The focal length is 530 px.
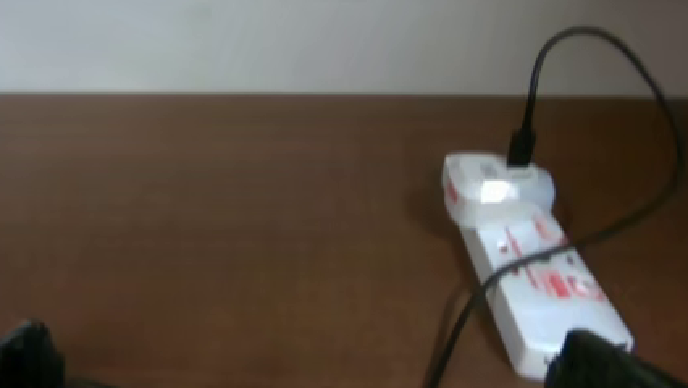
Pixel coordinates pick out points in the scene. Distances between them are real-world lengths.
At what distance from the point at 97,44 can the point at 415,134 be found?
36.9 cm

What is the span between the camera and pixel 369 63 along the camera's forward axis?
60.6cm

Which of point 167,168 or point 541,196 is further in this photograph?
point 167,168

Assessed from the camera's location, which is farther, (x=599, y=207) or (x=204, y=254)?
(x=599, y=207)

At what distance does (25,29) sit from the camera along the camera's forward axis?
550 millimetres

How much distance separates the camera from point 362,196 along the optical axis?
0.443 metres

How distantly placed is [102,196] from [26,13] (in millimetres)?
276

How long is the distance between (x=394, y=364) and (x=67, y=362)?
0.602 ft

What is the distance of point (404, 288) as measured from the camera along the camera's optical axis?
35.4 centimetres

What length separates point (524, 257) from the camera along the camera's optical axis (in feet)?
1.111

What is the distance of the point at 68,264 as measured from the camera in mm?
354

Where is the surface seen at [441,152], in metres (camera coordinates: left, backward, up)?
(-0.094, -0.516, 0.041)

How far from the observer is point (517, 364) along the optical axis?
0.300m

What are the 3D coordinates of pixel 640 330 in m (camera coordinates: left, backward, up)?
(-0.180, -0.336, -0.082)

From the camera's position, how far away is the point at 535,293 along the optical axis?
0.318 m

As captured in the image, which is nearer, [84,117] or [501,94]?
[84,117]

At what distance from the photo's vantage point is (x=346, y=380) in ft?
0.960

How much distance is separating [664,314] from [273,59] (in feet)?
1.444

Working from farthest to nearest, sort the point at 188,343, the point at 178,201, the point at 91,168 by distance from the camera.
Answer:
the point at 91,168
the point at 178,201
the point at 188,343

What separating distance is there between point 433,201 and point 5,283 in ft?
1.053

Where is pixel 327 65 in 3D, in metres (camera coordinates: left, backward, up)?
(0.020, -0.603, 0.150)

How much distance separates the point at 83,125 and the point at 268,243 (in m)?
0.279

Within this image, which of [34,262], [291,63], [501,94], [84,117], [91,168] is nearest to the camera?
[34,262]
